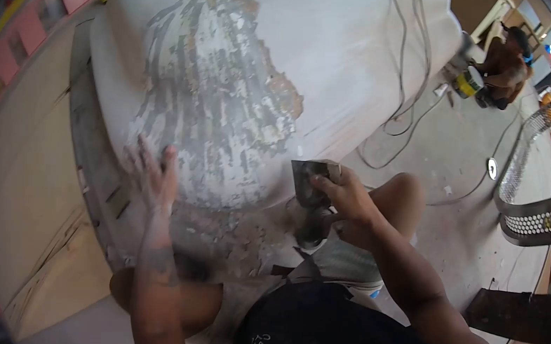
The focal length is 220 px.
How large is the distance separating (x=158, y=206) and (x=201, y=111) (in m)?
0.200

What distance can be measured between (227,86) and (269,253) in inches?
24.09

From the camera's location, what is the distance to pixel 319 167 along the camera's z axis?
1.278ft

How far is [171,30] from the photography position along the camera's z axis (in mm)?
285

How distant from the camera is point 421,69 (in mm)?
564

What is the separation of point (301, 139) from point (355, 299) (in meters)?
0.344

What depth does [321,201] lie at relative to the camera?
0.399 m

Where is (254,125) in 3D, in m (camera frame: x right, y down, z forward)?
(-0.041, -0.091, 0.417)

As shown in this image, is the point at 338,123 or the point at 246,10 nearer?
the point at 246,10

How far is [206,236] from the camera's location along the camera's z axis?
0.747 m

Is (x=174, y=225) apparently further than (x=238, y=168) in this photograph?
Yes

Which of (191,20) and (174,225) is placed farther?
(174,225)

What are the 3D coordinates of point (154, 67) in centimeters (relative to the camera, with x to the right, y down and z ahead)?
(-22.6, -19.8, 32.4)

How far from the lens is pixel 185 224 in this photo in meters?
0.745

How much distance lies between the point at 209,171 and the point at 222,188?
4.3 cm

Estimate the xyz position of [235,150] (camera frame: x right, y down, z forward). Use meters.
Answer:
(-0.078, -0.043, 0.413)

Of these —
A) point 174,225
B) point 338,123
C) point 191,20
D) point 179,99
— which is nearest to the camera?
point 191,20

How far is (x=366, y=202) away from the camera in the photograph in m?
0.325

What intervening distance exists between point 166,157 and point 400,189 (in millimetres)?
483

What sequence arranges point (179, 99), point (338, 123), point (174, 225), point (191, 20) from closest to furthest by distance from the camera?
point (191, 20) < point (179, 99) < point (338, 123) < point (174, 225)

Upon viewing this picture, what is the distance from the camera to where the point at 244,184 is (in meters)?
0.433

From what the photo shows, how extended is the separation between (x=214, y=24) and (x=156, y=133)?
0.845 feet

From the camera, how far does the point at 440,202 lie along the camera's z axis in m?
0.812
